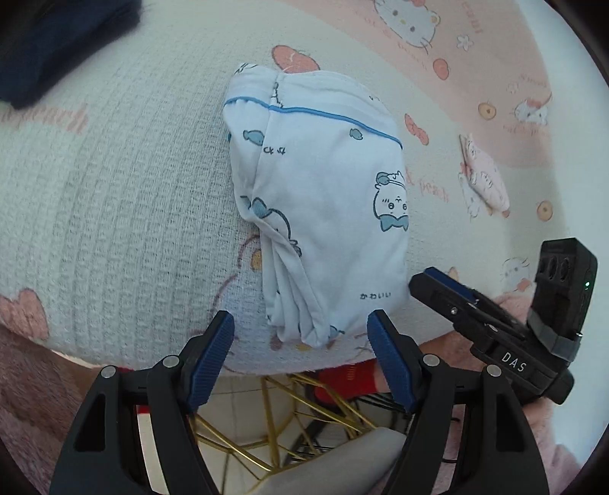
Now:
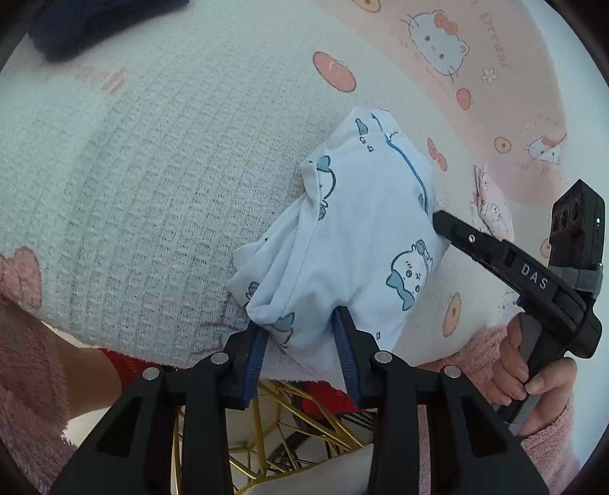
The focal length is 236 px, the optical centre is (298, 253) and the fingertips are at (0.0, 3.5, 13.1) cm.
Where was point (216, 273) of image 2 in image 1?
[200, 284]
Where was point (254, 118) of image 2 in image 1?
[214, 127]
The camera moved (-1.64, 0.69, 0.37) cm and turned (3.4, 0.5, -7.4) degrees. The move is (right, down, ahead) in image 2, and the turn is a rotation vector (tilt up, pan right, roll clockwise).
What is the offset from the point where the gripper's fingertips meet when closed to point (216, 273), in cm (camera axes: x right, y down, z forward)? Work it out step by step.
In image 1: (200, 284)
Lens distortion: too large to triangulate
Depth ≈ 11.8 cm
Right of the camera ≈ -4.3 cm
Down from the camera ≈ 1.0 cm
From the fingertips = (right, down, depth) - fingertips = (-4.3, 1.0, 11.8) - (0.0, 3.5, 13.1) = (-4.3, -2.5, -1.3) cm
Would the fingertips close on that exact spot? no
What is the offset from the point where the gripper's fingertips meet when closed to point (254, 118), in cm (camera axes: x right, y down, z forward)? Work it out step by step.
In image 1: (214, 127)
Lens distortion: too large to triangulate
Depth ≈ 13.2 cm
Right of the camera ≈ -2.9 cm
Down from the camera ≈ -8.7 cm
From the fingertips = (right, down, depth) - fingertips = (-2.9, -8.7, 13.2) - (0.0, 3.5, 13.1) = (-2.9, -12.2, 0.1) cm
Would the fingertips close on that exact spot? no
